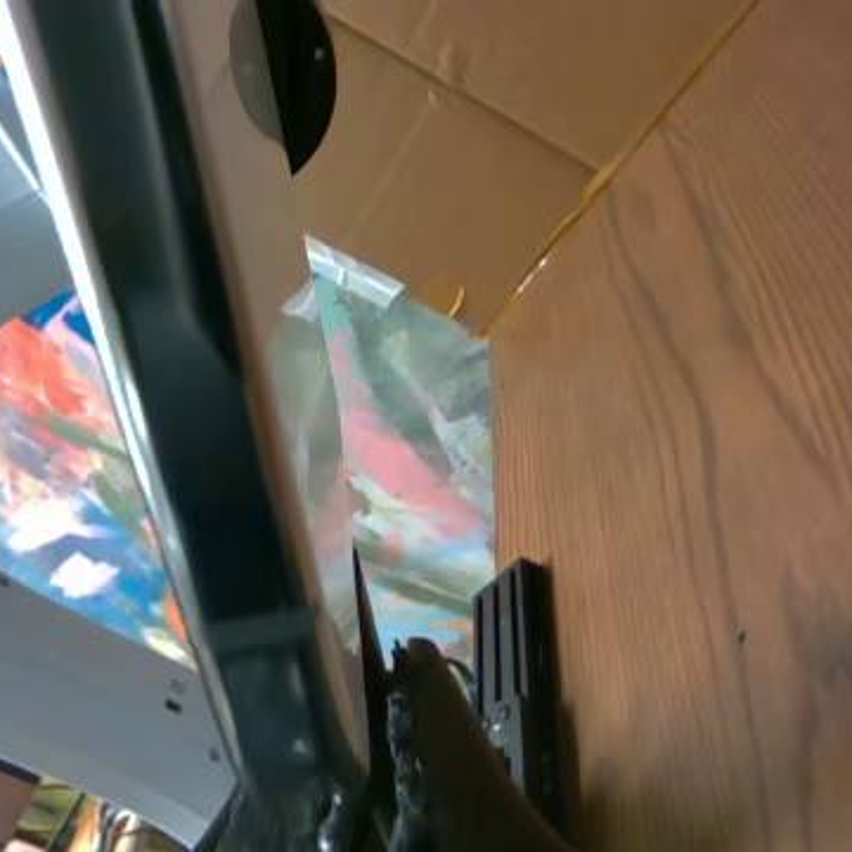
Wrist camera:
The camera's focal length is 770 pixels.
do i go right to grab the phone?

Nope.

In the wrist camera, up or down from the end effector centerline, how far is the phone in inches? No need to be exact.

Up 2 in.

